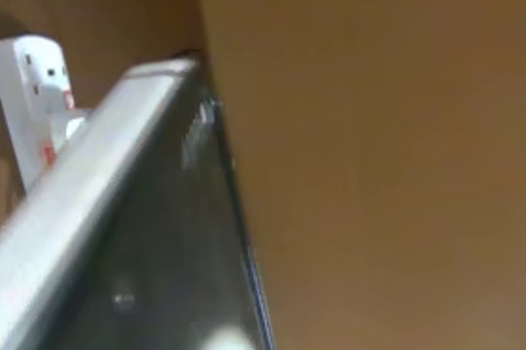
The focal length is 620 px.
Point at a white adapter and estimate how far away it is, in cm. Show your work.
Pixel: (44, 118)
Edges: (6, 117), (72, 99)
Span in the image = √((72 − 6)² + (117 − 99)²) = 68 px
Real span ≈ 5.4 cm
Depth = focal length × real span / span in the image = 620 × 5.4 / 68 = 49.2 cm
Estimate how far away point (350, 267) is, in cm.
85.6
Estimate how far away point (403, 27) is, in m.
0.731
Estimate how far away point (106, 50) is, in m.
0.594
